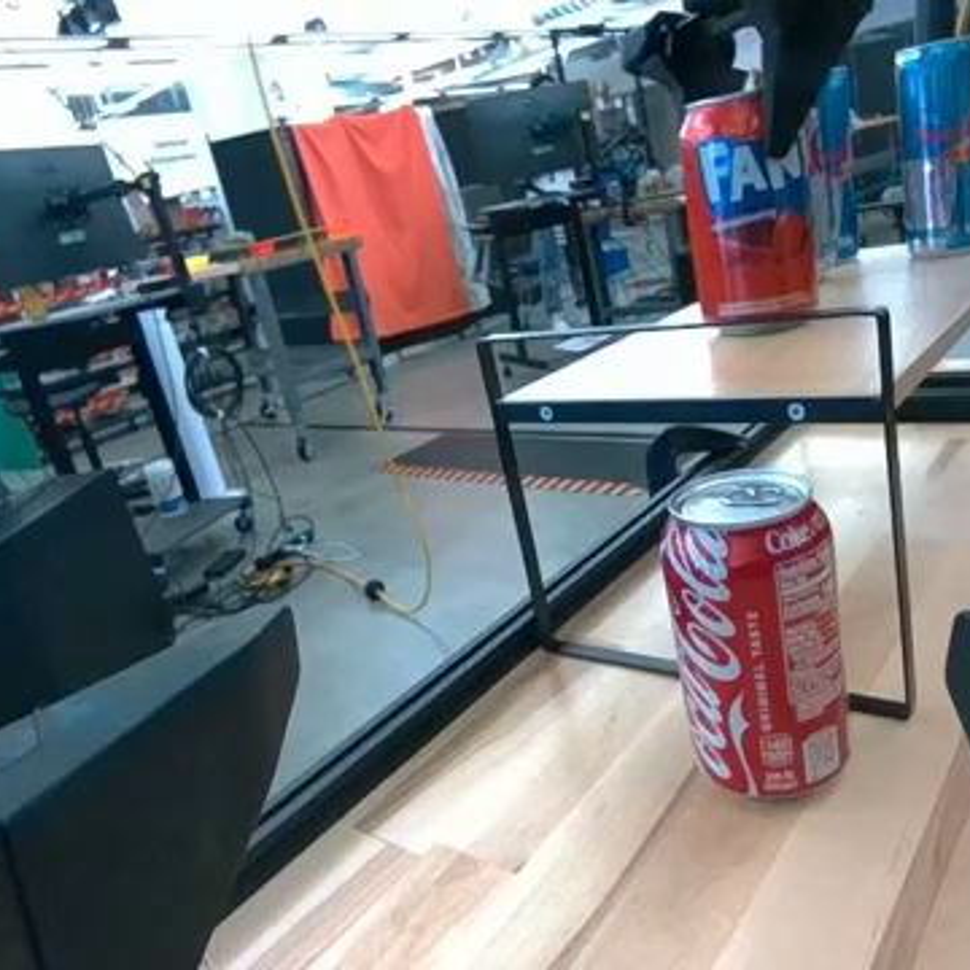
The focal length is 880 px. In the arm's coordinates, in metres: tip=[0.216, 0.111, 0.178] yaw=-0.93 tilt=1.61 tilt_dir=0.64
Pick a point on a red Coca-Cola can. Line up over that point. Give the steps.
Red Coca-Cola can: at (750, 569)
Going straight down, the gripper lands: below the image
Error right in the image ≈ 0.047 m
Error up in the image ≈ 0.188 m
Image right, in the arm's axes = (cos(yaw), sin(yaw)) = (cos(-0.93), sin(-0.93)) = (0.598, -0.802)
Image up, in the arm's axes = (-sin(yaw), cos(yaw)) = (0.802, 0.598)
Move = error right × image right + error up × image up = 0.047 × (0.598, -0.802) + 0.188 × (0.802, 0.598) = (0.179, 0.075) m
Target = tip + move = (0.216, 0.111) + (0.179, 0.075) = (0.395, 0.186) m
Distance to move = √(0.179² + 0.075²) = 0.194 m
Lined up to begin with (within 0.02 m)? 0.194 ≥ 0.02, so no
